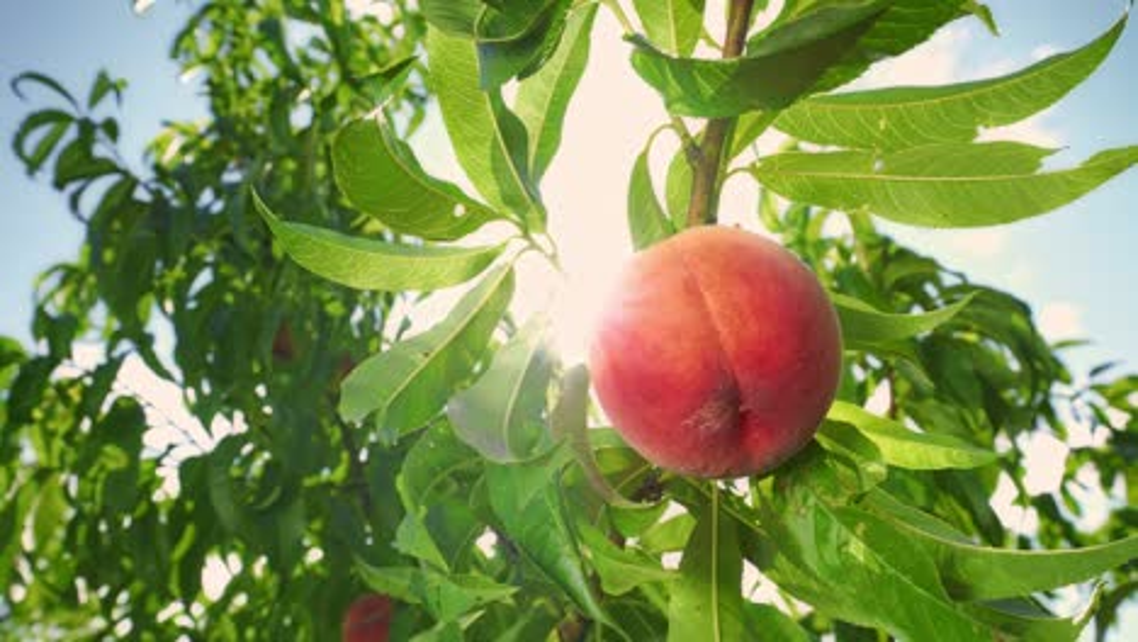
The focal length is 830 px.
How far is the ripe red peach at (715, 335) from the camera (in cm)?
22.8
